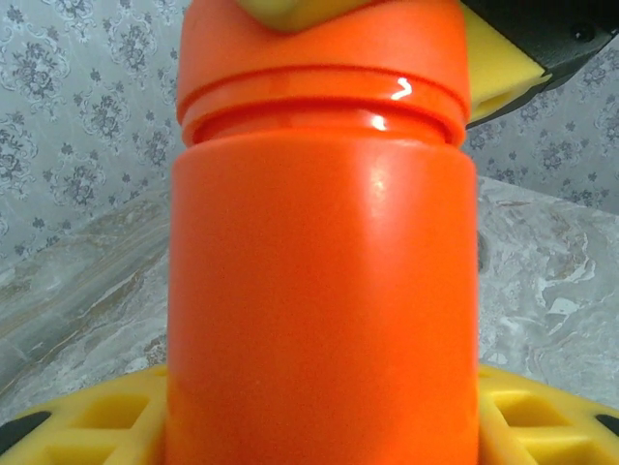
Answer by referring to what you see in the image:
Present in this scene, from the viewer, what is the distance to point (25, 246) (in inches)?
16.12

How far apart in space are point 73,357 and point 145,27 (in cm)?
37.5

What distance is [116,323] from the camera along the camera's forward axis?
0.337 meters

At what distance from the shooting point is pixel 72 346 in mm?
316

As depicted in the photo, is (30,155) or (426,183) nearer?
(426,183)

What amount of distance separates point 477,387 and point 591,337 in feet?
1.250

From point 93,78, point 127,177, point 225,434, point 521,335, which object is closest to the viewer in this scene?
point 225,434

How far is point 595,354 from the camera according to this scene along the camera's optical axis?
0.338 meters

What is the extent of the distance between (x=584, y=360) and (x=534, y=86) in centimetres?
33.0

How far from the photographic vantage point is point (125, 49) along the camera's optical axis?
0.436 metres

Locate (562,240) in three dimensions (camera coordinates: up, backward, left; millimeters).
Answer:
(-9, -466, -308)

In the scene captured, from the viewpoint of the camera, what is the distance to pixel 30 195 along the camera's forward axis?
1.301 ft

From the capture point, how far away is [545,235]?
0.471m

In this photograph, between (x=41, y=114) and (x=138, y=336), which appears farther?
(x=41, y=114)

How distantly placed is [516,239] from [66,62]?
0.541m

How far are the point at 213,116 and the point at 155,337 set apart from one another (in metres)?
0.316

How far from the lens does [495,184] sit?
562 mm

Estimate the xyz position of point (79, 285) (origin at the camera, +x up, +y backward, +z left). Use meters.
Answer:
(-0.051, -0.368, 0.229)

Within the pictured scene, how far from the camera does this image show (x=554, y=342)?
345mm

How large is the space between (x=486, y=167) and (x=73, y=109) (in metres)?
0.598

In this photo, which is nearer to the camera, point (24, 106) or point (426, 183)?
point (426, 183)

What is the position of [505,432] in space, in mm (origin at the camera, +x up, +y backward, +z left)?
(-30, -57, -29)

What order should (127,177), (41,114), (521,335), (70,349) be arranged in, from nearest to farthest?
(70,349) → (521,335) → (41,114) → (127,177)
